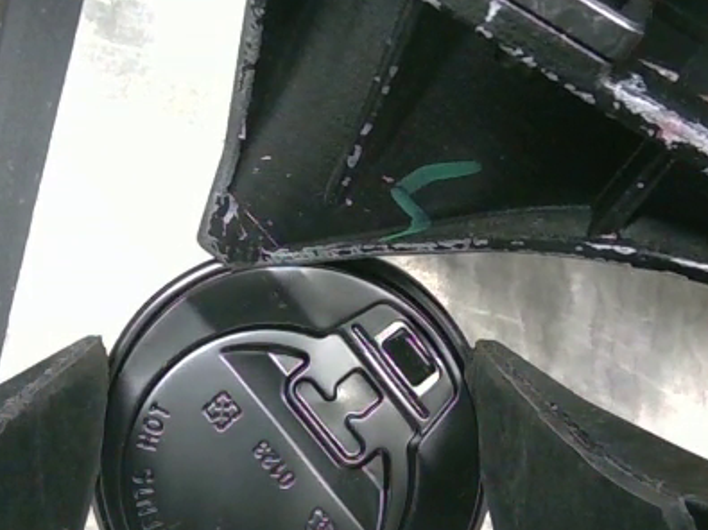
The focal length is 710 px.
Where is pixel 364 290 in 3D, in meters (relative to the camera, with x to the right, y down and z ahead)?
(0.002, 0.005, 0.143)

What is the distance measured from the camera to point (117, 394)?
0.113 metres

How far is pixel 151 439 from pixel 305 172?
61 mm

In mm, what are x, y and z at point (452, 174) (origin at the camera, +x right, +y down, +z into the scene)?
(16, -15, 119)

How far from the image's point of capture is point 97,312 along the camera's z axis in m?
0.258

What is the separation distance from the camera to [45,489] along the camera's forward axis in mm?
83

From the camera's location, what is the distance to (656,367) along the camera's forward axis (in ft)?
0.892

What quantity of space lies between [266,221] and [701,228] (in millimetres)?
76

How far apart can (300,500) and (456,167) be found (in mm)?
73

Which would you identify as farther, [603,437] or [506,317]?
[506,317]

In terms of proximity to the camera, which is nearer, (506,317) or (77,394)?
(77,394)

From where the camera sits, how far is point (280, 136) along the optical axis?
127 mm

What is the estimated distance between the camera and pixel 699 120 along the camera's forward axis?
0.092 metres

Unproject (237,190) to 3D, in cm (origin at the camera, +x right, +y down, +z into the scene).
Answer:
(-2.3, -1.5, 13.8)

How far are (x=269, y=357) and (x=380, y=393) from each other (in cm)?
2.4

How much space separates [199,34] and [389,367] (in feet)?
0.600

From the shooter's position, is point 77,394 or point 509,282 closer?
point 77,394

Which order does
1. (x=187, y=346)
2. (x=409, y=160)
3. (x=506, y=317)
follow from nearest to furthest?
(x=409, y=160)
(x=187, y=346)
(x=506, y=317)

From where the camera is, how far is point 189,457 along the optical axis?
0.457 feet

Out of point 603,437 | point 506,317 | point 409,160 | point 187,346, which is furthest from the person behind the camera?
point 506,317

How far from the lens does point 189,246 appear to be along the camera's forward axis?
0.862ft

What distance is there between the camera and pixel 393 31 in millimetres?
105
